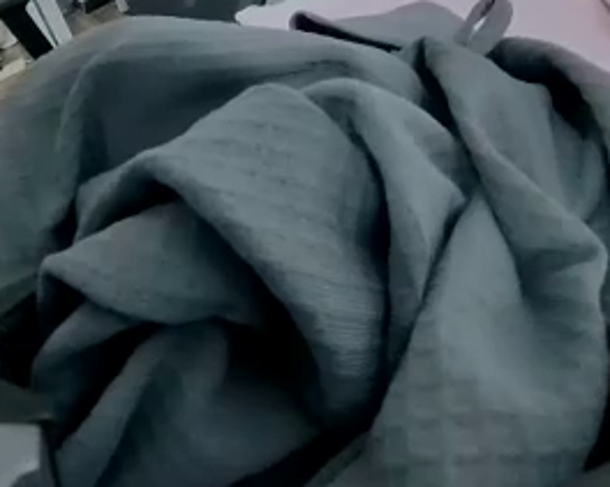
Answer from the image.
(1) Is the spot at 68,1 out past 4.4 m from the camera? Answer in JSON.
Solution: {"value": false}
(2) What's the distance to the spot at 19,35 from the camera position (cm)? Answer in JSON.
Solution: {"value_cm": 56.5}
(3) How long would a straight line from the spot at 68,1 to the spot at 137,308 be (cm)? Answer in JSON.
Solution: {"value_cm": 285.1}
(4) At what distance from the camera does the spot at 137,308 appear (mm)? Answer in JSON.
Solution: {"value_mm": 75}
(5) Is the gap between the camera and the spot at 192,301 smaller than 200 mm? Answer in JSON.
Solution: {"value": true}
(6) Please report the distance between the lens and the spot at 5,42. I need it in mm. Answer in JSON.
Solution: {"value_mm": 1560}
